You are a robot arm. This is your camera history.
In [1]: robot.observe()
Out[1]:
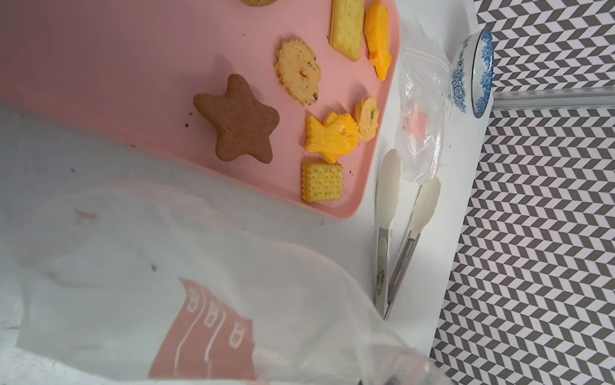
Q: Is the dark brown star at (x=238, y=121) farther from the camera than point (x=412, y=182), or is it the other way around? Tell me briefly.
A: Point (x=412, y=182) is more distant.
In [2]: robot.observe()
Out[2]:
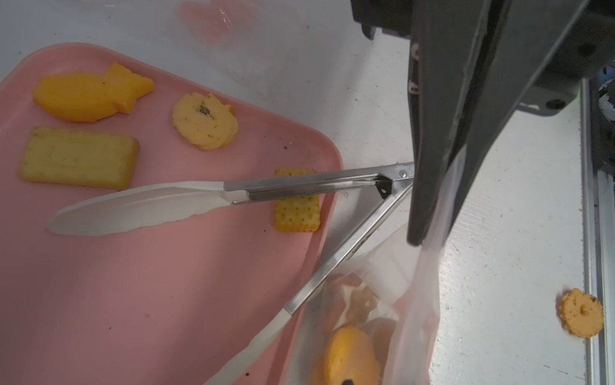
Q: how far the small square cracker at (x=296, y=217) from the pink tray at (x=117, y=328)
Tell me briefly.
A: Straight line: 12.4 centimetres.
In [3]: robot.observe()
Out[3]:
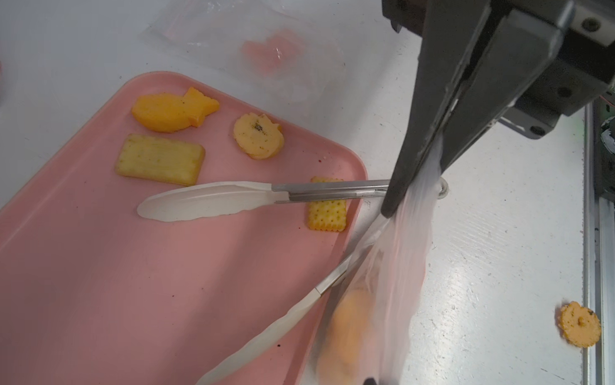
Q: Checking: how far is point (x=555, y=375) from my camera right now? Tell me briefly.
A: About 19.7 centimetres from the camera.
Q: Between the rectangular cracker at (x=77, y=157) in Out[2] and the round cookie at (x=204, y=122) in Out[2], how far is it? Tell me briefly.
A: 7.8 centimetres
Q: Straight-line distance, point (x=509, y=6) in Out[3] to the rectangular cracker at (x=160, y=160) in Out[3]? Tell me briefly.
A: About 25.6 centimetres apart.
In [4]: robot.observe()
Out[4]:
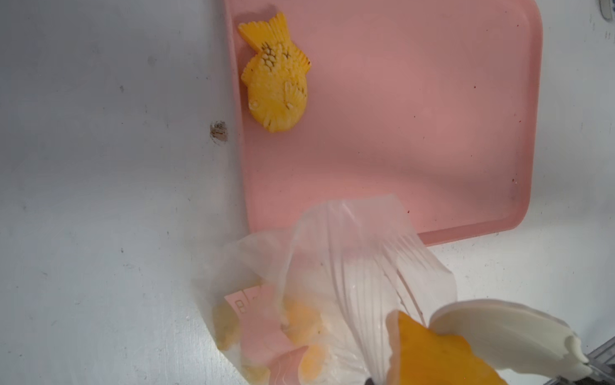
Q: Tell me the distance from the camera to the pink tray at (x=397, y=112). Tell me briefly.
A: 23.1 centimetres.
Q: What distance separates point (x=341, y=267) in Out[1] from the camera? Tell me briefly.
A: Roughly 33.8 centimetres.
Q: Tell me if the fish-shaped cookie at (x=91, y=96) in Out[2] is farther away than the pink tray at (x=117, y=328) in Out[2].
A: Yes.
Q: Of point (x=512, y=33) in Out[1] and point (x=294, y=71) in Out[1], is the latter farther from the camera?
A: No.
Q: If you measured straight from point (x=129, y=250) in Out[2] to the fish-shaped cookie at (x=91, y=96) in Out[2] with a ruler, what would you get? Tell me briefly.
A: About 10.4 centimetres, straight-line.
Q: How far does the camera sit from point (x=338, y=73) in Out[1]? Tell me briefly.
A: Around 29.1 centimetres.
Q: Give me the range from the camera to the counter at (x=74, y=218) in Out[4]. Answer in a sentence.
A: The camera is 17.1 centimetres from the counter at (x=74, y=218) in Out[4].
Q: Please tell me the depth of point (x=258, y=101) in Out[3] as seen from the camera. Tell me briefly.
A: The camera is 31.1 centimetres from point (x=258, y=101) in Out[3].
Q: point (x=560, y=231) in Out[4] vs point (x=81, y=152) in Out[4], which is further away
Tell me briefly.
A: Point (x=560, y=231) in Out[4], by depth.
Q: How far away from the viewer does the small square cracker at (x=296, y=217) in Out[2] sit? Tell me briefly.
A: Depth: 21.2 centimetres.
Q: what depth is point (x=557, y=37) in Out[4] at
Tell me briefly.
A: Maybe 30.6 centimetres.
